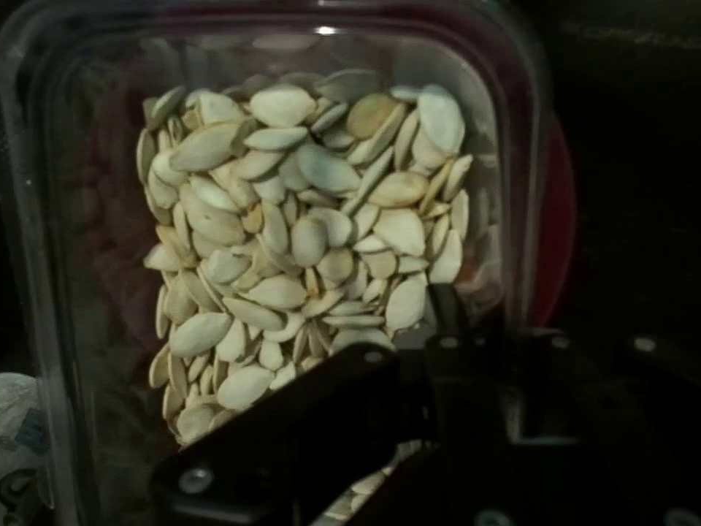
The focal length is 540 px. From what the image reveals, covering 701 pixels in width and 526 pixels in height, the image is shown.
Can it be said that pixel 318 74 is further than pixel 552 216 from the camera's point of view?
No

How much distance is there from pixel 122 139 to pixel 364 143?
0.073 meters

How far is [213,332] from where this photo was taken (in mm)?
177

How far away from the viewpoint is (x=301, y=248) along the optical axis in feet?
0.542

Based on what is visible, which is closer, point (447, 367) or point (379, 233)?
point (447, 367)

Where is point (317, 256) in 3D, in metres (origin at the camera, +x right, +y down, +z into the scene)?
(-0.010, -0.002, 0.165)

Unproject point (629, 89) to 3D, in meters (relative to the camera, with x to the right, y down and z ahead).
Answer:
(0.098, -0.061, 0.187)

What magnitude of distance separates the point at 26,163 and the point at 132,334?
0.063 m

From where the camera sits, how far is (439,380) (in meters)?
0.105

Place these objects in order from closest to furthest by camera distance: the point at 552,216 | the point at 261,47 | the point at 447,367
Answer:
the point at 447,367 < the point at 261,47 < the point at 552,216

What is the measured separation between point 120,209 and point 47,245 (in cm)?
2.3

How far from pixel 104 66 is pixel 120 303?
7.3cm

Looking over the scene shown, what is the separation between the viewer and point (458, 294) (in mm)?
156

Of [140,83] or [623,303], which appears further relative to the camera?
[623,303]

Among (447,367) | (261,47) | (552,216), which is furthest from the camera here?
(552,216)

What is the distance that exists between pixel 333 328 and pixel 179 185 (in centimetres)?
6.6

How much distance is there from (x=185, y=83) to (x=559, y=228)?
13.7 centimetres

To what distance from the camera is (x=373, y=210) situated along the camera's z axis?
16.2cm

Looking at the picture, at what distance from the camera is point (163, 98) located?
15.9cm

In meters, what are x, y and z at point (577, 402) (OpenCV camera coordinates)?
(0.042, 0.025, 0.097)

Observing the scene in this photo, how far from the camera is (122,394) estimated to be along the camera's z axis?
0.602ft

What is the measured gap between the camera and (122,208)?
6.68 inches

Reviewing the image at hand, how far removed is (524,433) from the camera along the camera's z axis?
0.117 meters
